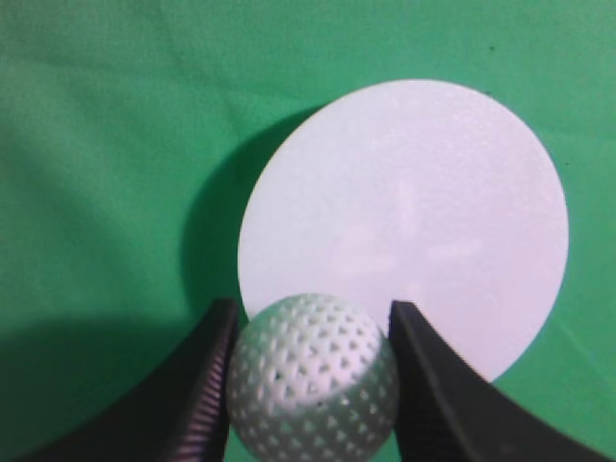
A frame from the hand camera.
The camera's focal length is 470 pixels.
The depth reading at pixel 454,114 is 0.16 m.
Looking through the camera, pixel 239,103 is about 0.17 m away.
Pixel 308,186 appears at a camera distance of 0.16 m.
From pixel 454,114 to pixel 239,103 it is 0.08 m.
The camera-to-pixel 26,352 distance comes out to 0.18 m.
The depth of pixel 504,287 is 0.18 m.
